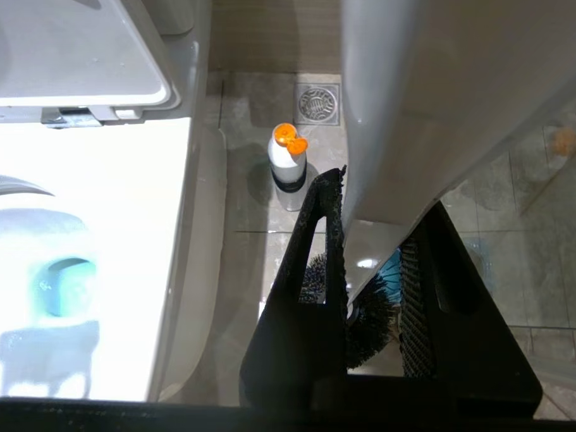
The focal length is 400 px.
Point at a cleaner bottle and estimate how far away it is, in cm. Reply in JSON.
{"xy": [286, 145], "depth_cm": 61.2}
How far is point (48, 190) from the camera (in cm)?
42.5
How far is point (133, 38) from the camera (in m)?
0.35
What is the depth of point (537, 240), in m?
0.82
